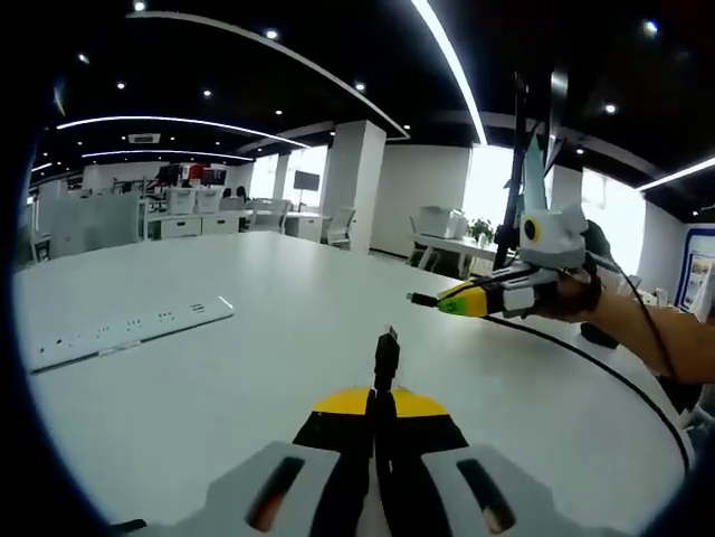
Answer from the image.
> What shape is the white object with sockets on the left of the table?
It is a long, thin rectangular bar.
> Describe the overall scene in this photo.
A wide-angle camera looks across a large pale table in a modern office with a black ceiling and bright light strips. A gripper with yellow and black tips is in the foreground, and a person's arm reaches in from the right with a similar device. More desks, chairs and bright windows are in the background.
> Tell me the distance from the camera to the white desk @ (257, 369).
15.7 cm.
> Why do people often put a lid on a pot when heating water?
A lid traps the heat, so the water boils faster.
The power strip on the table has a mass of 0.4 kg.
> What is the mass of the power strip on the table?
0.4 kg
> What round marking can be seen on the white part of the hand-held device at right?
A yellow ring with a dark centre
